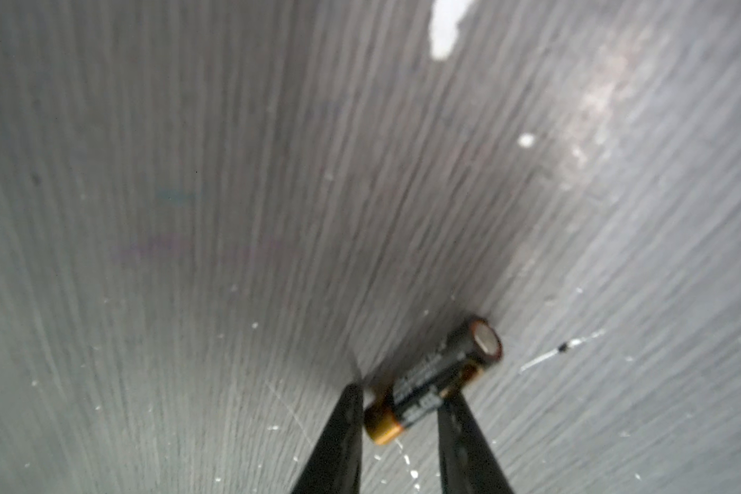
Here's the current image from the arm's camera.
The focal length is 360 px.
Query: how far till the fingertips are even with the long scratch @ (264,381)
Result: 0.6 cm
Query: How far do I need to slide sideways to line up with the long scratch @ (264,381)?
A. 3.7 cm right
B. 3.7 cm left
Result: B
